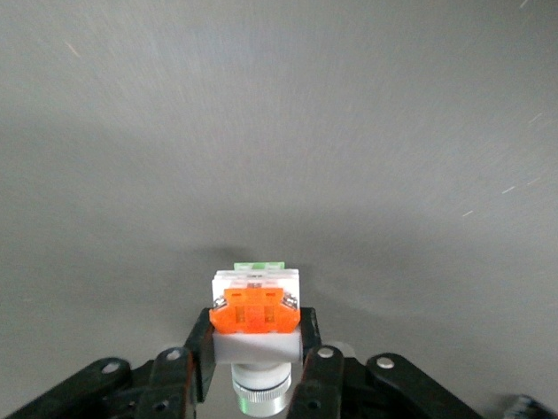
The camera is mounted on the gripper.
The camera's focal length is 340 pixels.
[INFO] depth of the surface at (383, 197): 18.5 centimetres
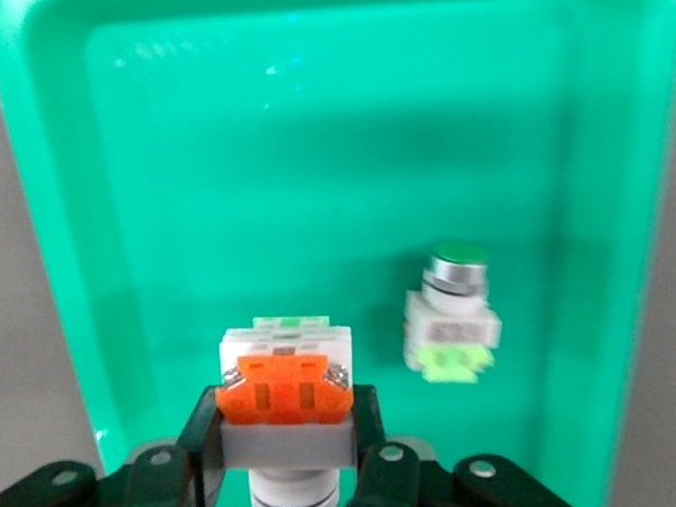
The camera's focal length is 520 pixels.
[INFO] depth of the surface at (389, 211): 24.8 centimetres
